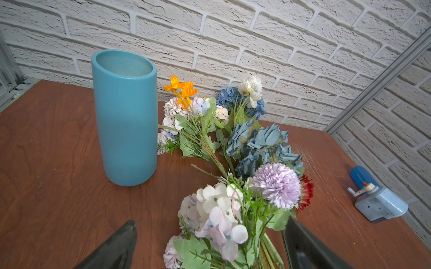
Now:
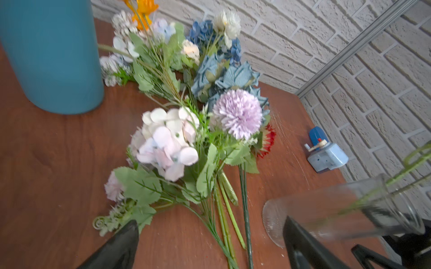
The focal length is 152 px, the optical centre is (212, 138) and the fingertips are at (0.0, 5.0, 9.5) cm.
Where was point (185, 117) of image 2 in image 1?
[232, 193]
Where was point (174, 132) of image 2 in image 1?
[224, 210]
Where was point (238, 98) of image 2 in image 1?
[277, 174]
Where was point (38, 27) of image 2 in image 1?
[127, 138]
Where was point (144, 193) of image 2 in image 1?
[196, 262]
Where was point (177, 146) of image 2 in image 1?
[229, 223]
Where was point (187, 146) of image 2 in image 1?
[236, 222]
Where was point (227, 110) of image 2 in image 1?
[267, 185]
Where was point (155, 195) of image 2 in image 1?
[206, 264]
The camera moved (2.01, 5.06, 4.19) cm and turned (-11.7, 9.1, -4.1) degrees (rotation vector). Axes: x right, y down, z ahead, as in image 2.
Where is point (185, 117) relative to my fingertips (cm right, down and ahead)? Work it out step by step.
Same point in image 1: (232, 193)
Lens distortion: small, but non-square pixels can throw off triangulation
Estimated depth ≈ 17.4 cm
Right of the camera = (x − centre x) × depth / focal length = (185 − 212) × 17.4 / 152 = -3.1 cm
Down from the camera = (y − centre y) × depth / focal length = (117 − 138) × 17.4 / 152 = -2.4 cm
From the fingertips = (right, down, depth) − fingertips = (-3.1, -2.4, 17.4) − (0.0, 5.0, 9.5) = (-3.1, -7.4, 7.9) cm
Between the fingers? no
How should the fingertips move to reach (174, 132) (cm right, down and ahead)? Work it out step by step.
Same point in image 1: (224, 210)
Lens distortion: small, but non-square pixels can throw off triangulation
Estimated depth ≈ 16.2 cm
Right of the camera = (x − centre x) × depth / focal length = (174 − 212) × 16.2 / 152 = -4.0 cm
Down from the camera = (y − centre y) × depth / focal length = (132 − 138) × 16.2 / 152 = -0.6 cm
From the fingertips = (right, down, depth) − fingertips = (-4.0, -0.6, 16.2) − (0.0, 5.0, 9.5) = (-4.0, -5.6, 6.7) cm
Between the fingers? no
